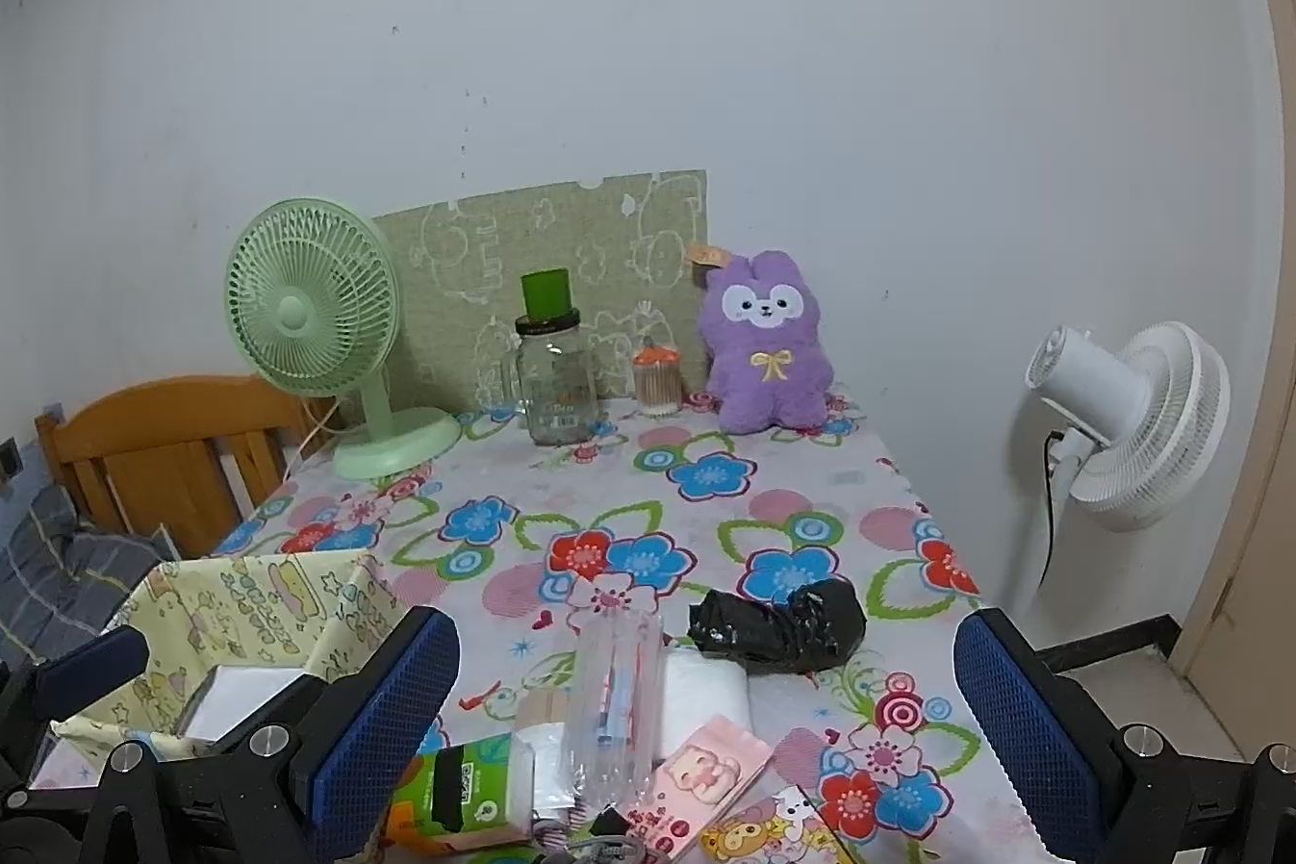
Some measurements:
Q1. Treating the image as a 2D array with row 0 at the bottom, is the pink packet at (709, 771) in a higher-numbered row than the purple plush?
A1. no

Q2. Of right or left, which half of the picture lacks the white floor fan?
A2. left

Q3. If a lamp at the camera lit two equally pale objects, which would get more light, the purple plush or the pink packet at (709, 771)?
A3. the pink packet

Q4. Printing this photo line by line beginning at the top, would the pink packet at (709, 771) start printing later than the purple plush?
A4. yes

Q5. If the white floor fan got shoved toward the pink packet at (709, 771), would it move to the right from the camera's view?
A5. no

